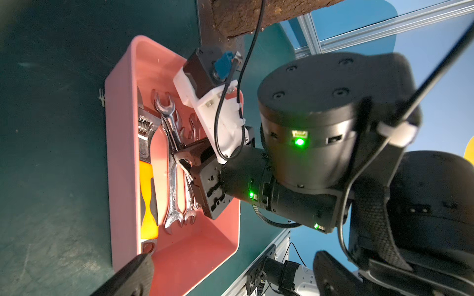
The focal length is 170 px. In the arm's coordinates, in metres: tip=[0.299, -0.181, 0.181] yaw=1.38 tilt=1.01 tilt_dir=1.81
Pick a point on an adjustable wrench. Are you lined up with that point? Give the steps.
Adjustable wrench: at (145, 178)
Where the gripper would land, going straight down: (115, 191)
Offset right in the picture ≈ 0.026 m
Offset up in the picture ≈ 0.011 m
Picture right, in the arm's axes = (cos(yaw), sin(yaw)) = (cos(1.38), sin(1.38)) = (0.190, 0.982)
Picture up, in the arm's axes = (-sin(yaw), cos(yaw)) = (-0.982, 0.190)
Move = offset right × picture right + offset up × picture up = 0.026 × (0.190, 0.982) + 0.011 × (-0.982, 0.190) = (-0.006, 0.028) m
Goal = tip + move = (0.299, -0.181) + (-0.006, 0.028) = (0.293, -0.153) m
Distance to move = √((-0.006)² + 0.028²) = 0.029 m
Lined up (within 0.02 m)? 0.029 ≥ 0.02, so no
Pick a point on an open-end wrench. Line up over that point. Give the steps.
Open-end wrench: at (169, 120)
Where the gripper would land, going straight down: (115, 191)
Offset right in the picture ≈ 0.065 m
Offset up in the picture ≈ 0.079 m
Picture right, in the arm's axes = (cos(yaw), sin(yaw)) = (cos(1.38), sin(1.38)) = (0.190, 0.982)
Picture up, in the arm's axes = (-sin(yaw), cos(yaw)) = (-0.982, 0.190)
Move = offset right × picture right + offset up × picture up = 0.065 × (0.190, 0.982) + 0.079 × (-0.982, 0.190) = (-0.065, 0.079) m
Goal = tip + move = (0.299, -0.181) + (-0.065, 0.079) = (0.234, -0.102) m
Distance to move = √((-0.065)² + 0.079²) = 0.102 m
Lined up before the move (within 0.02 m)? 0.102 ≥ 0.02, so no
